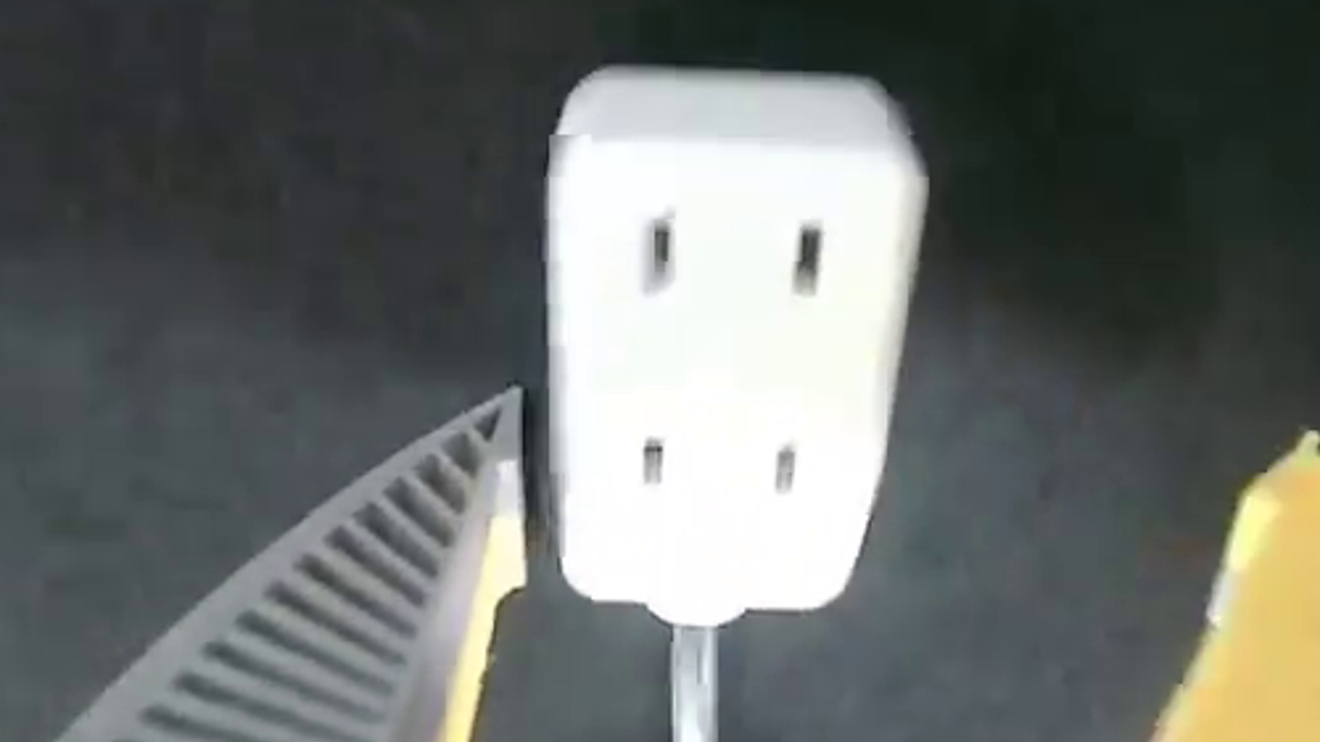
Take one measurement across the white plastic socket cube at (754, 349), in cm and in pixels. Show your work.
Real size ≈ 3.5 cm
Endpoints: (550, 342), (898, 354)
Size in pixels = √((898 - 550)² + (354 - 342)²) = 348 px
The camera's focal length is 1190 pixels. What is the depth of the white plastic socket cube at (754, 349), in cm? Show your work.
Distance from the camera = focal length · real size / size in pixels = 1190 · 3.5 / 348 = 12.0 cm
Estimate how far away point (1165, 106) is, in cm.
12.6
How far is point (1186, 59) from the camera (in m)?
0.124
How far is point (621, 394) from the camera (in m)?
0.123
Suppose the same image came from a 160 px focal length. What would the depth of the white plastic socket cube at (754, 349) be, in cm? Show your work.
Distance from the camera = focal length · real size / size in pixels = 160 · 3.5 / 348 = 1.6 cm
